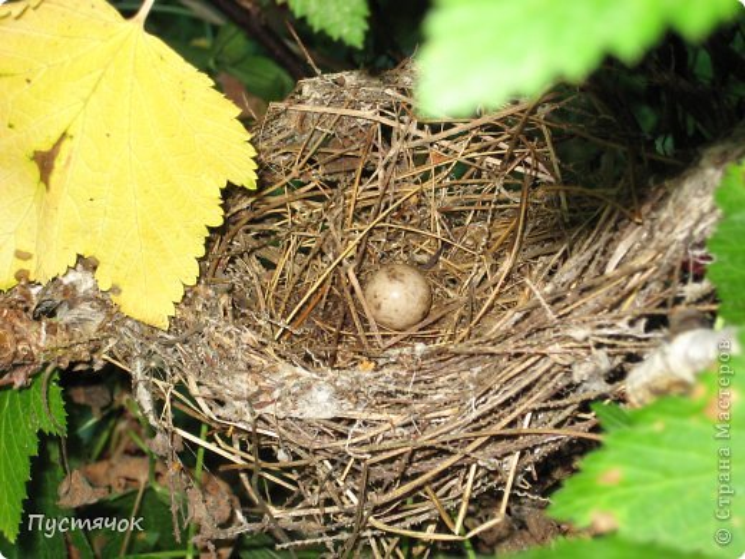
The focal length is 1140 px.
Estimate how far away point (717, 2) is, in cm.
13.4
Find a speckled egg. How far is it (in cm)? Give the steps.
Location: (399, 295)
Edges: (370, 275), (426, 316)
Span in the image = sqrt((426 - 370)**2 + (316 - 275)**2) = 69 px
Actual span ~ 1.6 cm
Distance = focal length * actual span / span in the image = 1140 * 1.6 / 69 = 26.4 cm
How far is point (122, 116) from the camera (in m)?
0.23
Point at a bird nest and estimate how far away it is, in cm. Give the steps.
Location: (444, 371)
Edges: (169, 440), (711, 178)
Span in the image = sqrt((711 - 169)**2 + (440 - 178)**2) = 602 px
Actual span ~ 12.9 cm
Distance = focal length * actual span / span in the image = 1140 * 12.9 / 602 = 24.4 cm
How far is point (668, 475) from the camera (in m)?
0.17
